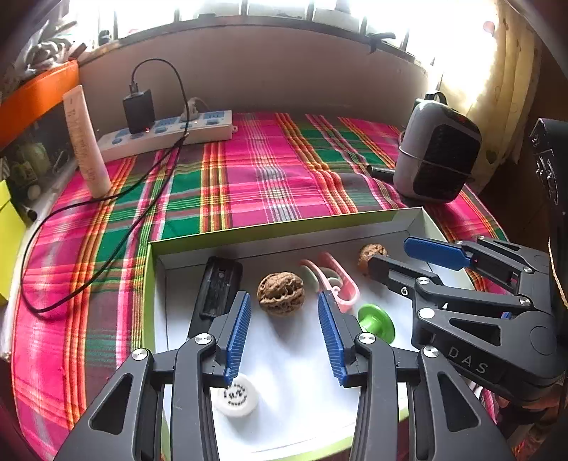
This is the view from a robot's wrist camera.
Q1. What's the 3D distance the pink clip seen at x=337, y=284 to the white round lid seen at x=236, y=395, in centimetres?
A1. 9.9

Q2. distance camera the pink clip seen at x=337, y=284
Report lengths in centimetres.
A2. 14.9

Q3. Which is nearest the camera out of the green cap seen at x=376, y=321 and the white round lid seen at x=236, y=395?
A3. white round lid

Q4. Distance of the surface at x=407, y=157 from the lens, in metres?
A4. 0.209

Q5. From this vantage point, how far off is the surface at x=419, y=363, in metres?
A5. 0.061

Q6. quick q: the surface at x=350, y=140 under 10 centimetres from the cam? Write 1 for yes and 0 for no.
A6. 0

